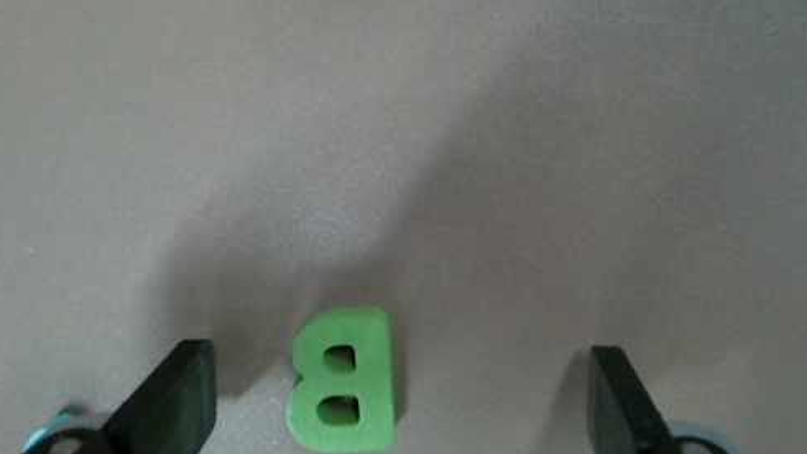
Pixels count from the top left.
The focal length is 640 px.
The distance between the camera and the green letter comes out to 0.15 metres.
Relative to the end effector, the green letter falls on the left.
